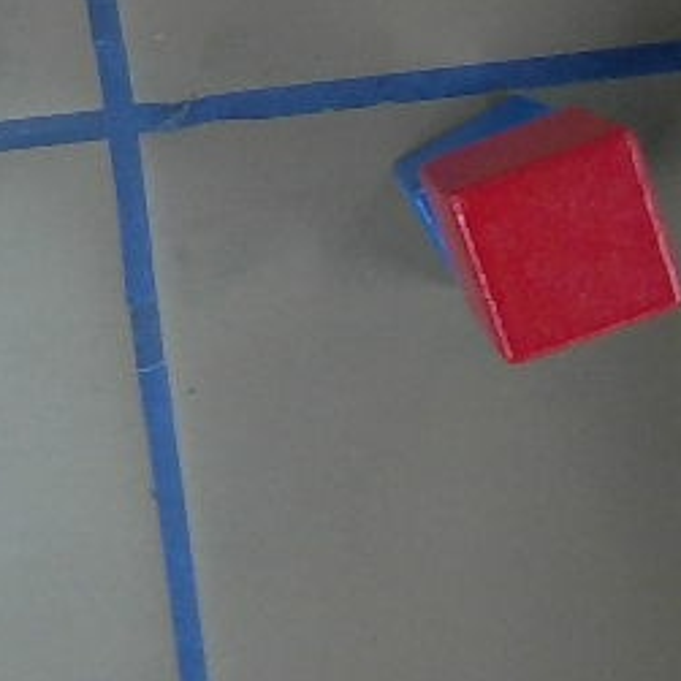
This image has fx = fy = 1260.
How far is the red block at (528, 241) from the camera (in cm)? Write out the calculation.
True size ≈ 5.1 cm
Edges: (457, 267), (651, 197)
Size in pixels = sqrt((651 - 457)^2 + (267 - 197)^2) = 206 px
Depth = focal length * true size / size in pixels = 1260 * 5.1 / 206 = 31.2 cm
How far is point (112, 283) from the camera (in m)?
0.422
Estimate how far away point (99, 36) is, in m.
0.407
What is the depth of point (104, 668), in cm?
45.0
